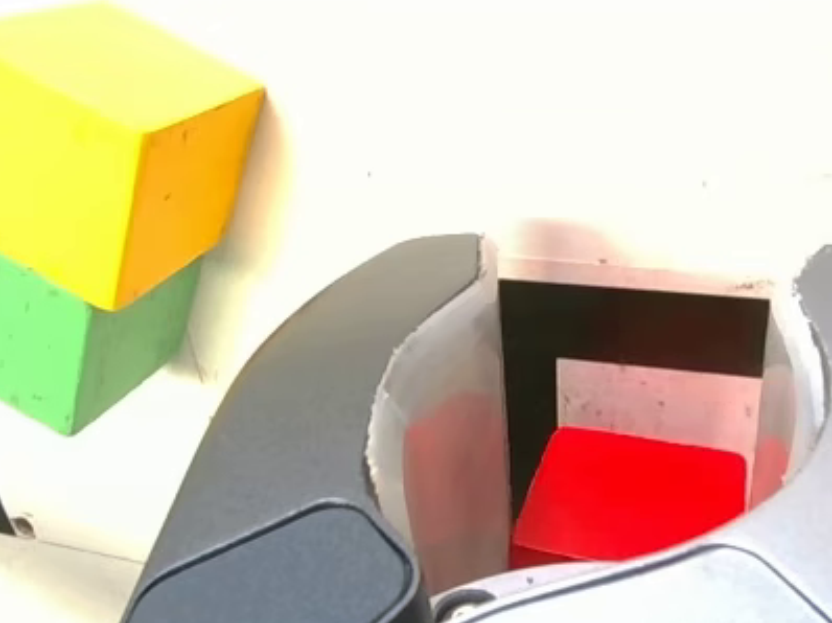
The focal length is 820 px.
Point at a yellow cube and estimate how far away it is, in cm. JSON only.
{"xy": [99, 134], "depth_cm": 13.9}
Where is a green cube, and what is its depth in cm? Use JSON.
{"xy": [63, 358], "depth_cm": 16.8}
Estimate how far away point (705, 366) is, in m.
0.171
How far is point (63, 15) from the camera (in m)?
0.156
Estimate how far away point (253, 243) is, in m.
0.189
